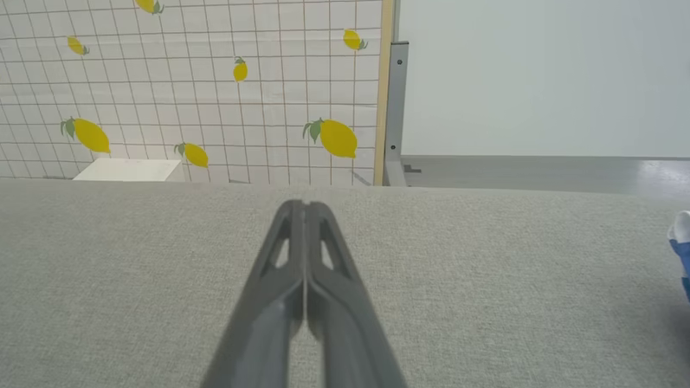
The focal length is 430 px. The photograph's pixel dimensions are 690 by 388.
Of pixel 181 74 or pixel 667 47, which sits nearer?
pixel 181 74

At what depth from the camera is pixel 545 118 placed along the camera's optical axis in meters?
1.065

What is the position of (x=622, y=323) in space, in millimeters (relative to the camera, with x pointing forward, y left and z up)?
(297, -175, -82)

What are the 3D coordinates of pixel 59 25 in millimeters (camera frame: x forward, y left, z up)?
(812, 595, 353)

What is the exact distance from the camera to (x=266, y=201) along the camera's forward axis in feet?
1.376

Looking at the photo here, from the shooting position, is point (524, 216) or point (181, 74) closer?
point (524, 216)

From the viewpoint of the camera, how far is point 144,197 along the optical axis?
425 millimetres

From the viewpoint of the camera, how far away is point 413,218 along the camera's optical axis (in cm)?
39.6

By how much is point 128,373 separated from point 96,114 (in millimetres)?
856

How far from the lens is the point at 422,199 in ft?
1.407

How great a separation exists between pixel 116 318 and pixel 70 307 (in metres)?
0.037

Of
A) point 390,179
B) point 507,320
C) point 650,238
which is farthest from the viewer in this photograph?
point 390,179

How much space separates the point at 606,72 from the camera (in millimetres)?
1005

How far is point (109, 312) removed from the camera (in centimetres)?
27.8

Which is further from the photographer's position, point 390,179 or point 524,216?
point 390,179

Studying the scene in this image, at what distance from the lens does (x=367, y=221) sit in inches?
15.24

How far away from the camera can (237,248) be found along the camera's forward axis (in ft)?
1.136

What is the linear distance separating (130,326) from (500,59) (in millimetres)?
956

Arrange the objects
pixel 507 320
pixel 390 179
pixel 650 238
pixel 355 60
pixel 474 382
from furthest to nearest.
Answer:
1. pixel 390 179
2. pixel 355 60
3. pixel 650 238
4. pixel 507 320
5. pixel 474 382

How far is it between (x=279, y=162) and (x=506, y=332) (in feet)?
2.428

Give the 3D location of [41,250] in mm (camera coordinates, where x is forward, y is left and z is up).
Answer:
(332, 253, -48)

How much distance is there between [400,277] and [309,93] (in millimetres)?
628

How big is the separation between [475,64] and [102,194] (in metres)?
0.848
